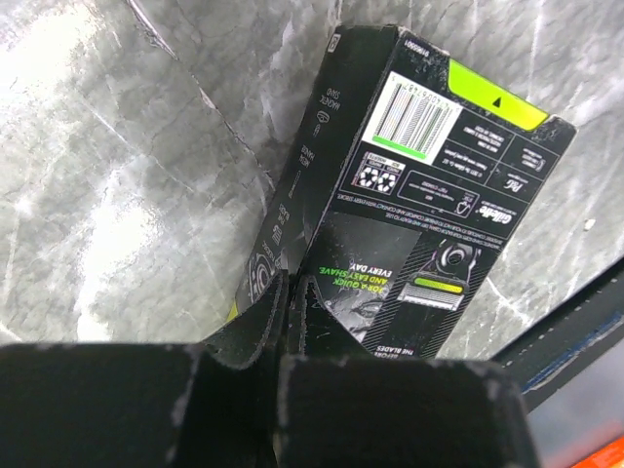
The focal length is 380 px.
Please tell me the depth of pixel (113, 302) as seen from the camera.
A. 151.4 centimetres
B. 73.8 centimetres
C. 17.5 centimetres
D. 36.0 centimetres
Answer: C
Please tell me the depth of pixel (514, 220) as seen from the camera.
A. 25.9 centimetres
B. 16.5 centimetres
Answer: B
Please tell me the depth of pixel (375, 52) as seen from the camera.
A. 115.3 centimetres
B. 12.0 centimetres
C. 25.5 centimetres
D. 54.2 centimetres
Answer: B
Please tell me the depth of pixel (86, 288) as seen from the camera.
A. 16.7 centimetres
B. 30.3 centimetres
Answer: A
